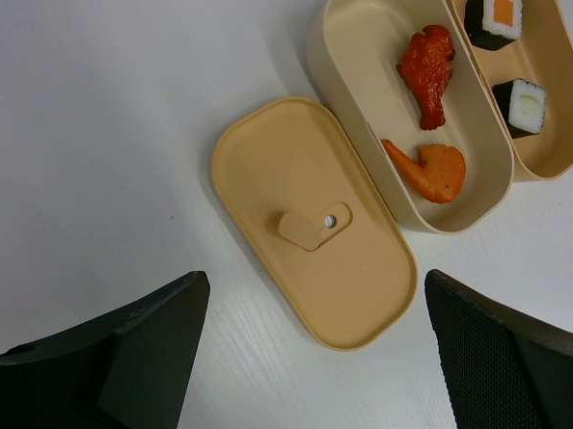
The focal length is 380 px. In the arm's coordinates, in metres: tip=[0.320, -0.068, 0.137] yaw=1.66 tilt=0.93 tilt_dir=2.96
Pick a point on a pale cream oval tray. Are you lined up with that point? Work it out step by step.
Pale cream oval tray: pixel (360, 38)
Spot straight below the gripper: (260, 262)
Offset right in the picture ≈ 0.077 m
Offset up in the picture ≈ 0.168 m
Picture right, in the arm's axes = (cos(yaw), sin(yaw)) = (cos(1.66), sin(1.66)) = (-0.089, 0.996)
Picture up, in the arm's axes = (-sin(yaw), cos(yaw)) = (-0.996, -0.089)
Move = offset right × picture right + offset up × picture up = 0.077 × (-0.089, 0.996) + 0.168 × (-0.996, -0.089) = (-0.174, 0.062) m
Goal = tip + move = (0.320, -0.068) + (-0.174, 0.062) = (0.146, -0.006) m
Length of the move = √((-0.174)² + 0.062²) = 0.185 m
Lined up (within 0.02 m)? 0.185 ≥ 0.02, so no
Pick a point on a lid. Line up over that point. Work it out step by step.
Lid: pixel (293, 183)
Spot straight below the gripper: (260, 262)
Offset right in the picture ≈ 0.025 m
Offset up in the picture ≈ 0.055 m
Picture right, in the arm's axes = (cos(yaw), sin(yaw)) = (cos(1.66), sin(1.66)) = (-0.089, 0.996)
Picture up, in the arm's axes = (-sin(yaw), cos(yaw)) = (-0.996, -0.089)
Move = offset right × picture right + offset up × picture up = 0.025 × (-0.089, 0.996) + 0.055 × (-0.996, -0.089) = (-0.057, 0.020) m
Goal = tip + move = (0.320, -0.068) + (-0.057, 0.020) = (0.263, -0.048) m
Length of the move = √((-0.057)² + 0.020²) = 0.060 m
Lined up already (within 0.02 m)? 0.060 ≥ 0.02, so no
